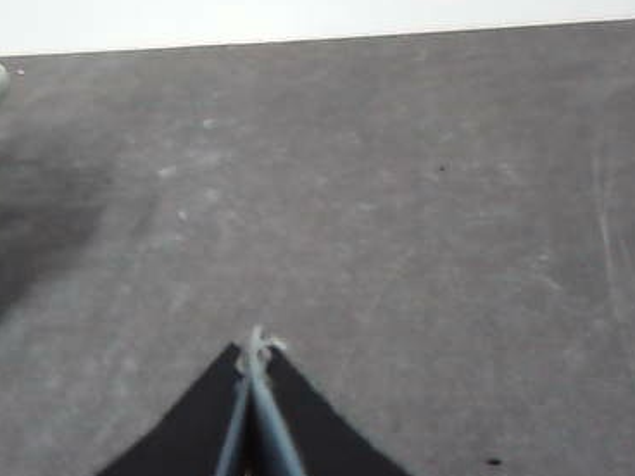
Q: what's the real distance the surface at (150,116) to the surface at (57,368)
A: Around 30.1cm.
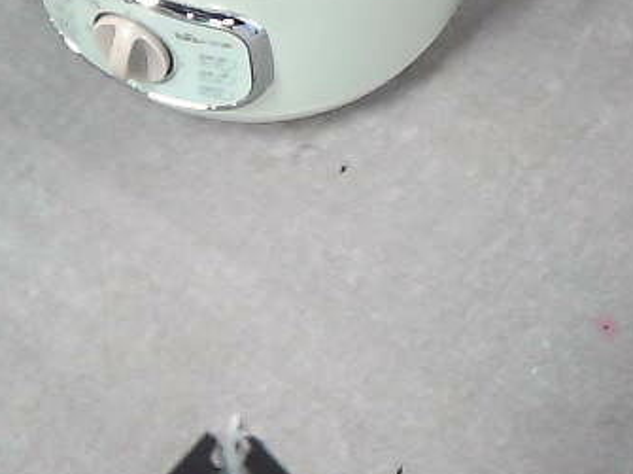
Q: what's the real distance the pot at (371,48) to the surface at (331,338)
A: Around 14.7cm.
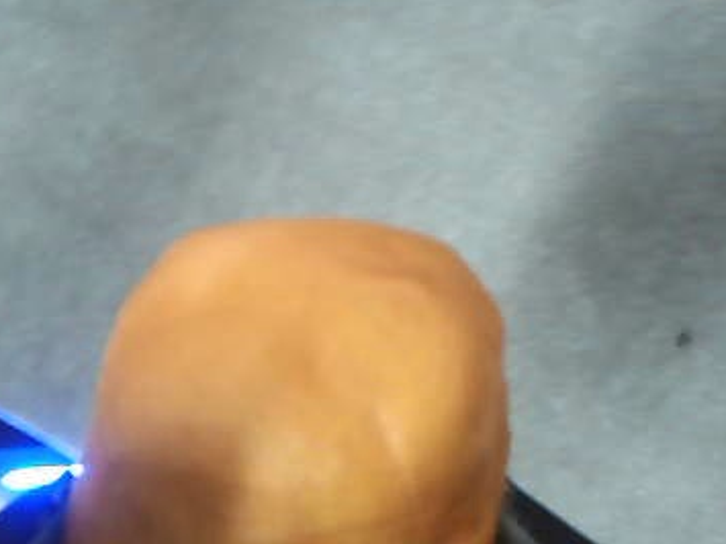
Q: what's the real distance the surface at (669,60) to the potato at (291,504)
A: Around 25.5cm.
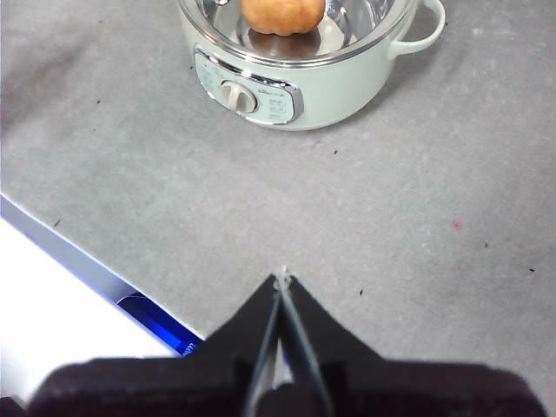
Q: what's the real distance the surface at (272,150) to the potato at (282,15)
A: Around 14.7cm.
